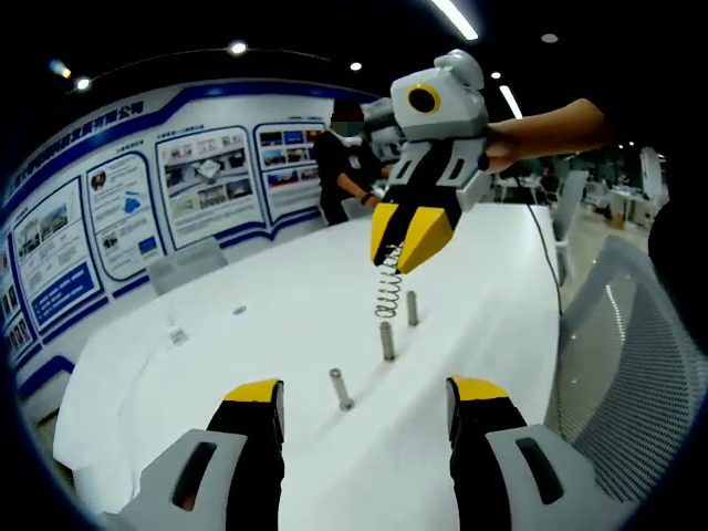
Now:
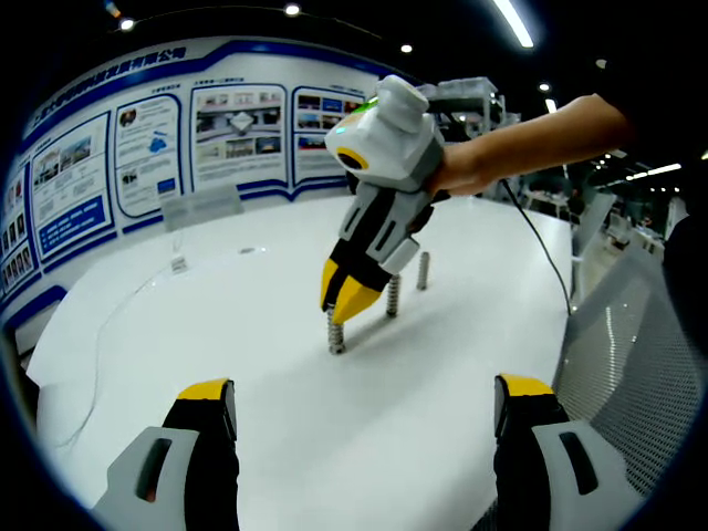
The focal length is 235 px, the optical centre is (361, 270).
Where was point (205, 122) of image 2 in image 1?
[173, 175]
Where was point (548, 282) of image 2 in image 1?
[536, 282]
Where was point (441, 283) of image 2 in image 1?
[434, 310]
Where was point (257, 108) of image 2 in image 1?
[221, 154]
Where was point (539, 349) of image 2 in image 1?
[536, 356]
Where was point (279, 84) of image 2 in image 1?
[238, 125]
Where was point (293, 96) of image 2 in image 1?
[255, 135]
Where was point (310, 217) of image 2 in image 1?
[294, 260]
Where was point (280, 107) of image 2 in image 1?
[244, 149]
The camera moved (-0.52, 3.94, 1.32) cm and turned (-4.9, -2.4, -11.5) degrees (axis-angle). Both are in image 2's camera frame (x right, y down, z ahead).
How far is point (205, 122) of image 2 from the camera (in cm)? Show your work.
Same point in image 1: (173, 175)
Lens distortion: too large to triangulate
Estimated depth ≈ 141.4 cm
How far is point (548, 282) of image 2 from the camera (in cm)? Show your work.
Same point in image 1: (536, 282)
Lens distortion: too large to triangulate
Estimated depth ≈ 36.2 cm
